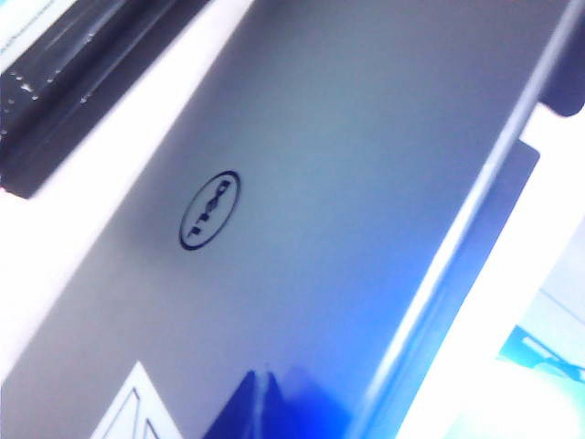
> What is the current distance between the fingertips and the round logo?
96 millimeters.
